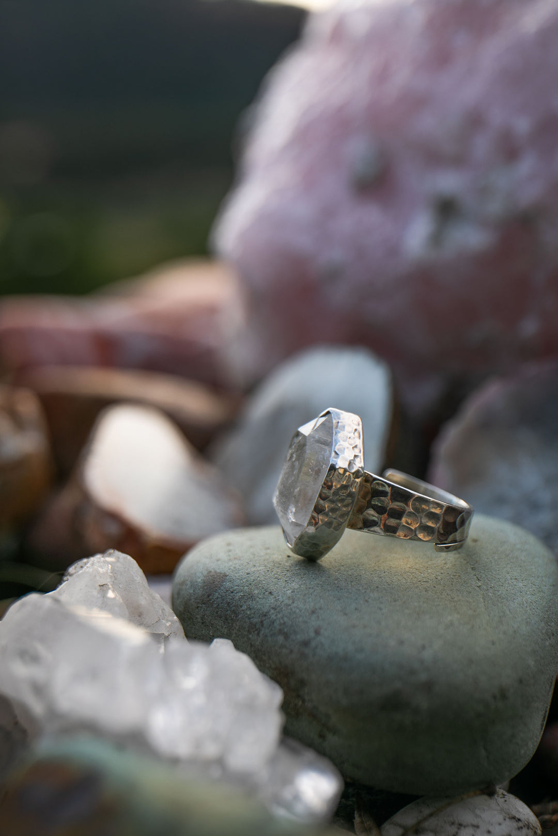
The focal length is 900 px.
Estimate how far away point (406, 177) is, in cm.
20.7
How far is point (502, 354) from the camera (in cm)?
20.5
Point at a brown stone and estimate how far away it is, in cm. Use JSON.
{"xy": [115, 386], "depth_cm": 24.7}
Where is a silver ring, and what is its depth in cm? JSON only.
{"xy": [357, 494], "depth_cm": 13.7}
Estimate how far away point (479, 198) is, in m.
0.194
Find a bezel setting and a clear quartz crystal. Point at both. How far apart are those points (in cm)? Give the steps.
Bezel setting: at (329, 488), depth ~ 13.4 cm
Clear quartz crystal: at (304, 474), depth ~ 13.6 cm
Offset in the image plane ~ 0.4 cm
Depth offset = 13.6 - 13.4 = 0.2 cm
Total distance = sqrt(offset in the image plane**2 + depth offset**2) = sqrt(0.4**2 + 0.2**2) = 0.4 cm
